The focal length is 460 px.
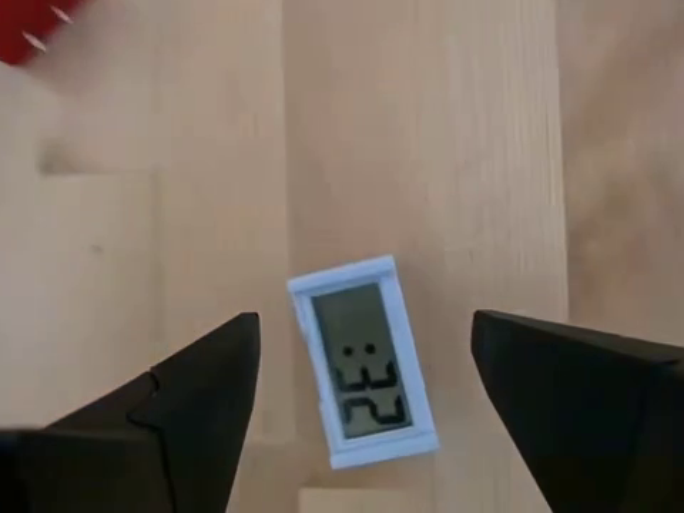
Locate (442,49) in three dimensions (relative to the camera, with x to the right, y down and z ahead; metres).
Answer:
(0.034, -0.071, 0.159)

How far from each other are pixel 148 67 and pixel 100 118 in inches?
1.03

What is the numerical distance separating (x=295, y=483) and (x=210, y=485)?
0.326 ft

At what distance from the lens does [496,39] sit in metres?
0.158

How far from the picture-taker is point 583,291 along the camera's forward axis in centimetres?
15.7

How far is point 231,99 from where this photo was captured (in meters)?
0.164

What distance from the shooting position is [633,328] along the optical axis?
0.156 meters

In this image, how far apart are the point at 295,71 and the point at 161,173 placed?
0.060 m

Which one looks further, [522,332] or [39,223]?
[39,223]

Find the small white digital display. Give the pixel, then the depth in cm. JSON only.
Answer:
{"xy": [362, 361], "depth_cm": 15.4}

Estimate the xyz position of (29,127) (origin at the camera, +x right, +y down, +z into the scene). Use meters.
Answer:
(-0.118, -0.048, 0.169)

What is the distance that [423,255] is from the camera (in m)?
0.160

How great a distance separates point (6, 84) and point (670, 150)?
23.8 centimetres

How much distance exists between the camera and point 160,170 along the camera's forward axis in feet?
0.545

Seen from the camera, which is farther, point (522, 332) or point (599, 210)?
point (599, 210)

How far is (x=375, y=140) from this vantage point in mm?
161

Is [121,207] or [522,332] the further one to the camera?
[121,207]

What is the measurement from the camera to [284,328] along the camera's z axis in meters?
0.164
